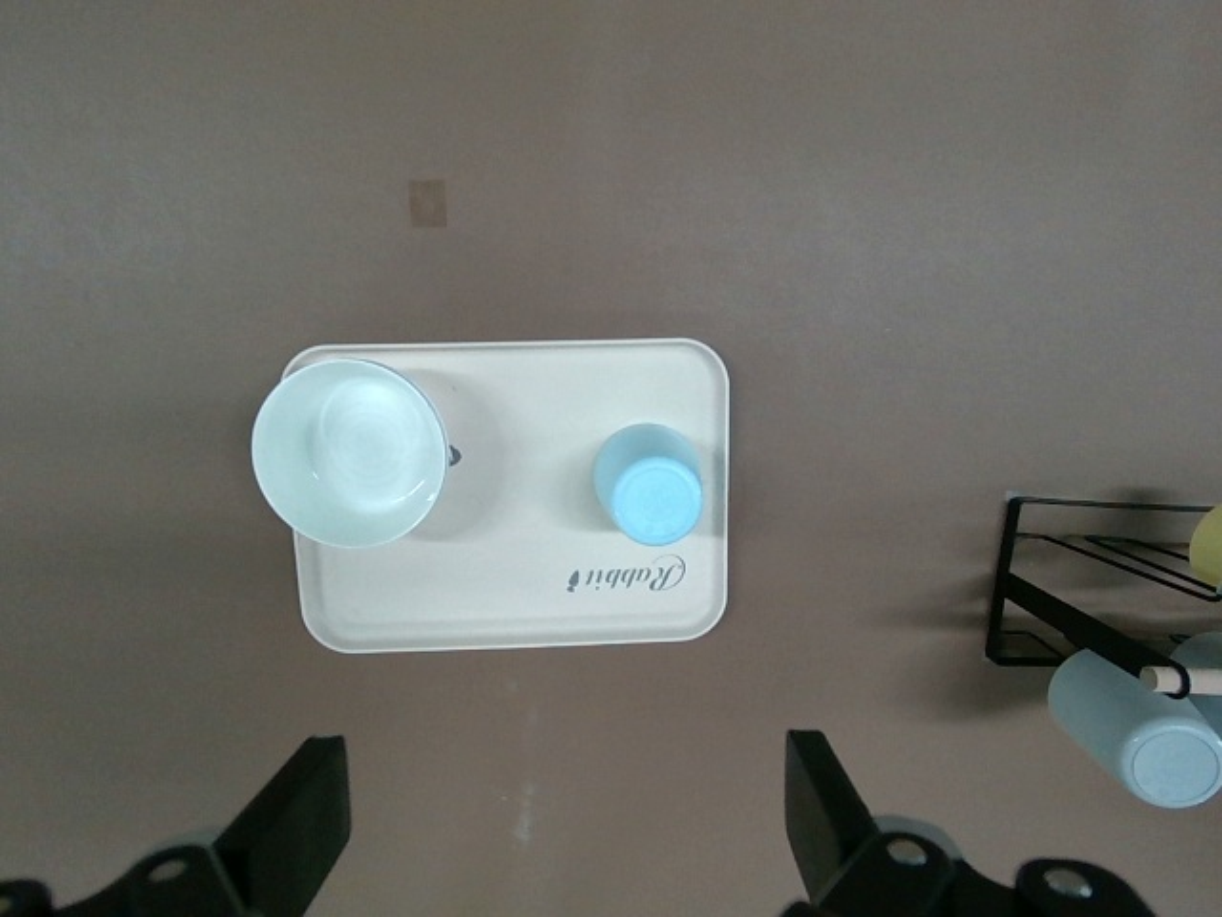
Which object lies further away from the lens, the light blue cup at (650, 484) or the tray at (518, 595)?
The tray
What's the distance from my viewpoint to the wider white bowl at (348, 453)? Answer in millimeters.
Approximately 498 millimeters
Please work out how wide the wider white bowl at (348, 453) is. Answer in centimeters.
Approximately 11.7 centimeters
